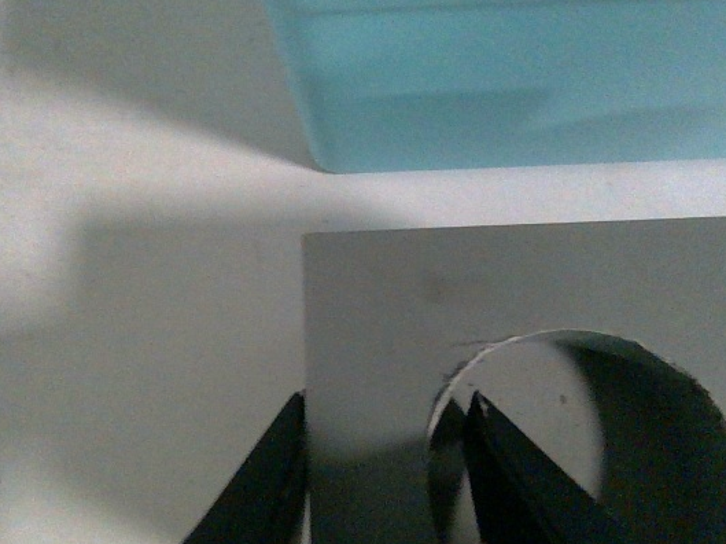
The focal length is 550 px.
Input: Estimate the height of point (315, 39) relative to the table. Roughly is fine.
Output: Its height is 0.08 m.
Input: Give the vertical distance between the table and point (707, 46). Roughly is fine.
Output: It's 0.07 m up.
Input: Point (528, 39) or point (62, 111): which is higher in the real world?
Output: It's point (528, 39).
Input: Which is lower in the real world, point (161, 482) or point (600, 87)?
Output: It's point (161, 482).
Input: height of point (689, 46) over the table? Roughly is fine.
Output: Its height is 0.07 m.
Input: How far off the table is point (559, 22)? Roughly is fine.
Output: It's 0.08 m up.
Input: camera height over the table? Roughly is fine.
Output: It's 0.18 m up.
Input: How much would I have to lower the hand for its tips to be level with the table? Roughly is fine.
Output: The drop is 0.07 m.
